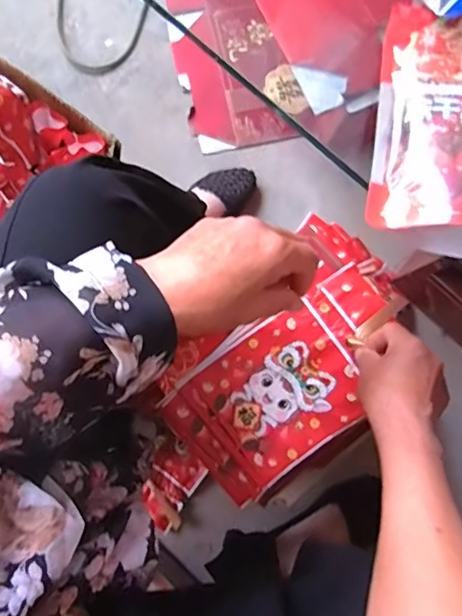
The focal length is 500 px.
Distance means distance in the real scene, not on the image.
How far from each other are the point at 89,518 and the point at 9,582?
12.3cm

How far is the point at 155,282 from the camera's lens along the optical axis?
29.1cm

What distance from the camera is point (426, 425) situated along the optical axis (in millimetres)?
402

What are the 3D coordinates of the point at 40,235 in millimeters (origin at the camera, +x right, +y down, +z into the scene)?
(-123, -47, 310)

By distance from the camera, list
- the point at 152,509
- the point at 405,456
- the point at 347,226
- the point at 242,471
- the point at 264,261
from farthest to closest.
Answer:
the point at 347,226, the point at 152,509, the point at 242,471, the point at 405,456, the point at 264,261

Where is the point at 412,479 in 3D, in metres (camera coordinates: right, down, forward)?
(0.122, 0.117, 0.359)

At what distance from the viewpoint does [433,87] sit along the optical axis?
12.61 inches

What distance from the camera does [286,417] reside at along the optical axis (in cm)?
57.8

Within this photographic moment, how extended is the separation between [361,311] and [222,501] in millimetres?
380

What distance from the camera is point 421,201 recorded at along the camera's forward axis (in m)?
0.296

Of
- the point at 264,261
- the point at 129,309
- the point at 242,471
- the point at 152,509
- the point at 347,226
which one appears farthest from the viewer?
the point at 347,226

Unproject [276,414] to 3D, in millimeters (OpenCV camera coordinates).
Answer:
(50, 121, 579)

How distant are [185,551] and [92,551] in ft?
1.440

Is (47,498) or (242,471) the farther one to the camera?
(242,471)

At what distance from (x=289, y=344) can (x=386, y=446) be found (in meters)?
0.198

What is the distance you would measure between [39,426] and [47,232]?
4.79 inches

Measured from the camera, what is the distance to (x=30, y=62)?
0.830 meters

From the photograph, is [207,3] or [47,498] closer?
[47,498]

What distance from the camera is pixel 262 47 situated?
2.800 ft

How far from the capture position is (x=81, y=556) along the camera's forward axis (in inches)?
13.01

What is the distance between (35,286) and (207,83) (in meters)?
0.659

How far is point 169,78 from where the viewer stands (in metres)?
0.837

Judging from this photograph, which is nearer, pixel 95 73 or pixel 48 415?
pixel 48 415
